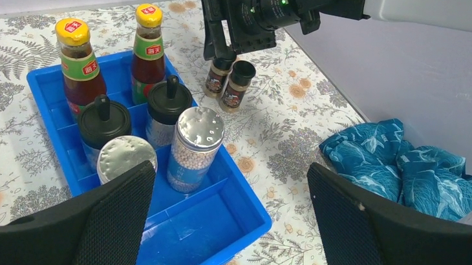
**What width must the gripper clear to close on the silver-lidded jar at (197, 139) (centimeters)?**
5.4 centimetres

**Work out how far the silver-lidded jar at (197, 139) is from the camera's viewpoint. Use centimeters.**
31.4 centimetres

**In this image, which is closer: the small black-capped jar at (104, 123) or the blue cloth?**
the small black-capped jar

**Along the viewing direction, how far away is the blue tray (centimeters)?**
41.8 centimetres

